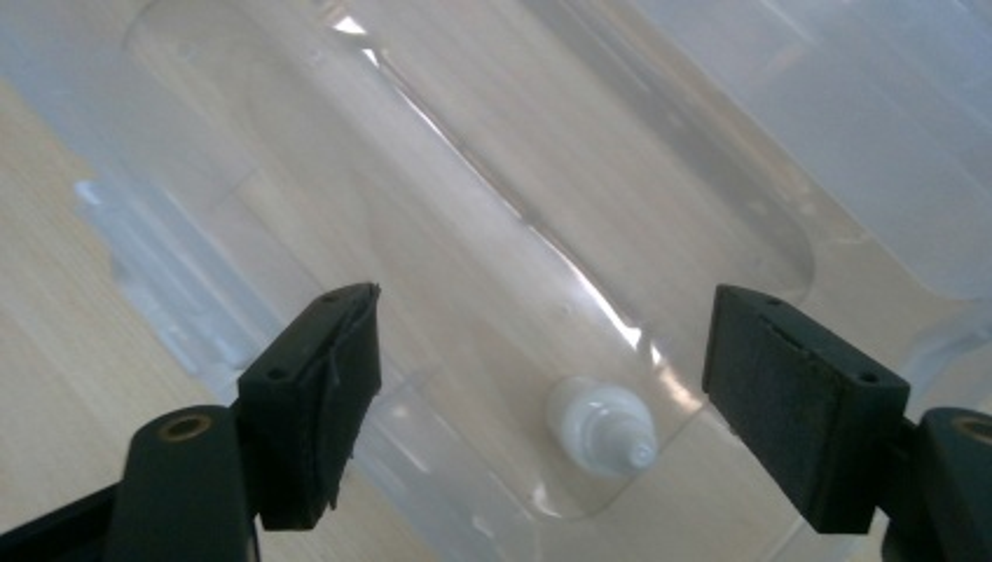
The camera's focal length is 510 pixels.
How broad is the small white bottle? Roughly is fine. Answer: 0.05 m
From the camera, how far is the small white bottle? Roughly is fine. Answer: 0.22 m
